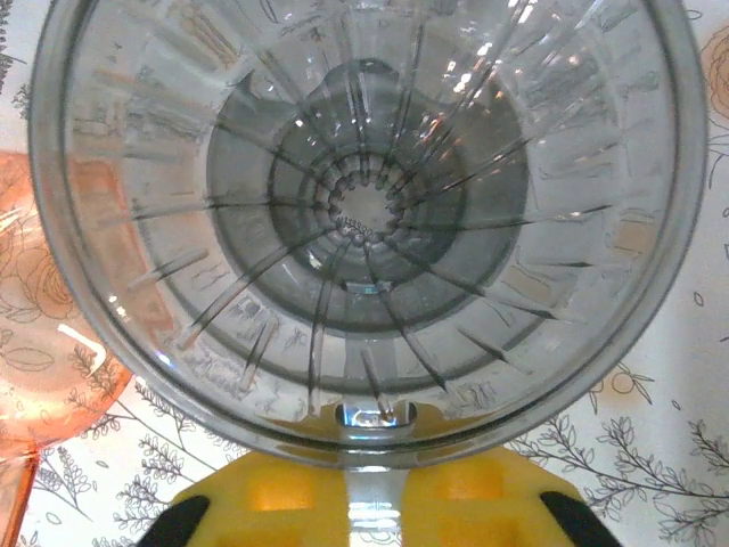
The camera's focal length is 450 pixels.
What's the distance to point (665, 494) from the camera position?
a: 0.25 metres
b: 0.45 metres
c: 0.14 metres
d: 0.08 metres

c

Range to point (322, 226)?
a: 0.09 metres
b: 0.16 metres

b

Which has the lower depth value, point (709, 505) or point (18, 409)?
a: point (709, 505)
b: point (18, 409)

a

